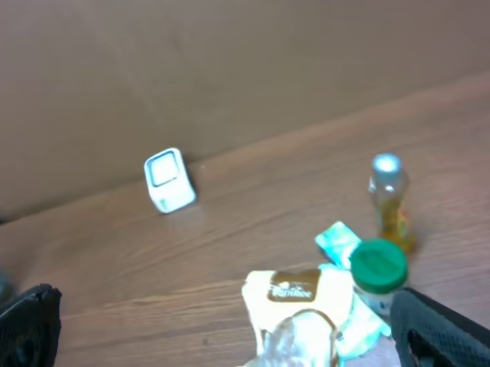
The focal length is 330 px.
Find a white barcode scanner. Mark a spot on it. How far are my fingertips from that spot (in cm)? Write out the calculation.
Where the fingertips would meet: pixel (232, 303), depth ≈ 9.5 cm
White barcode scanner: pixel (170, 190), depth ≈ 72.3 cm
Ahead = object depth − fingertip depth = 72.3 − 9.5 = 62.8 cm
Right of the fingertips ≈ -13.5 cm
Down from the fingertips ≈ -1.7 cm
Total distance = √(ahead² + right² + down²) = √(62.8² + (-13.5)² + (-1.7)²) = 64.3 cm
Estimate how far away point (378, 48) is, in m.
0.665
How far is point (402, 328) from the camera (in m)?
0.089
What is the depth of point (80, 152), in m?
0.876
